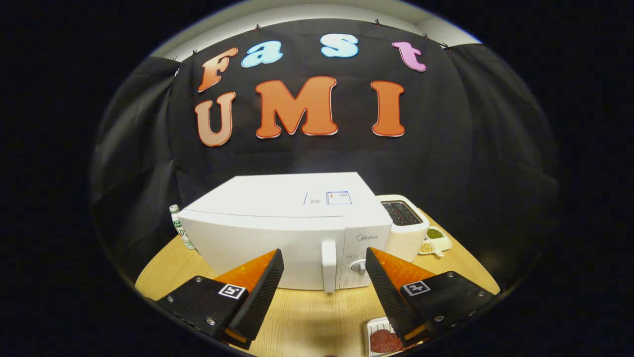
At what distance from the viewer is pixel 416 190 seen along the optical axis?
2.304 feet

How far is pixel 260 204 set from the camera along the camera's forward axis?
276 millimetres

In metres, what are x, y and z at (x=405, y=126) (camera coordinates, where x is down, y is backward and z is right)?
(-0.291, -0.597, 0.366)

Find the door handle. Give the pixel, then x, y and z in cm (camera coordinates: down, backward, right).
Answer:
(328,265), at (13.4, -21.0, 1.0)

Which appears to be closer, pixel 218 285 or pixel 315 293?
pixel 218 285

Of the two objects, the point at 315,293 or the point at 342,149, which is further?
the point at 342,149

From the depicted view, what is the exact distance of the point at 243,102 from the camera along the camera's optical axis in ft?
1.911

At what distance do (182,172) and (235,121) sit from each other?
1.822ft

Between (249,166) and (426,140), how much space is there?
0.835 metres

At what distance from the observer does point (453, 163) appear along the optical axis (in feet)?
2.045

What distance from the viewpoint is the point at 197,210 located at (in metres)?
0.247

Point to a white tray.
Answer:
(379, 325)

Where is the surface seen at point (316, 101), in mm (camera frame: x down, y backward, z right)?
(-386, -577, -23)

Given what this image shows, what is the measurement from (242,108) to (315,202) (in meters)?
0.633

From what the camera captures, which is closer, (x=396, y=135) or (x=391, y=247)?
(x=391, y=247)

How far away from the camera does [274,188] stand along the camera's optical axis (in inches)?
14.03

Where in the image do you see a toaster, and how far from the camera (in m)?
(403,223), 0.326 m

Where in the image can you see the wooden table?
(306, 317)

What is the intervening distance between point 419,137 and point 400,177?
0.236 metres

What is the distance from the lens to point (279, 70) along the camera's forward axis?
520 millimetres

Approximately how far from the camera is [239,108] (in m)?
0.593
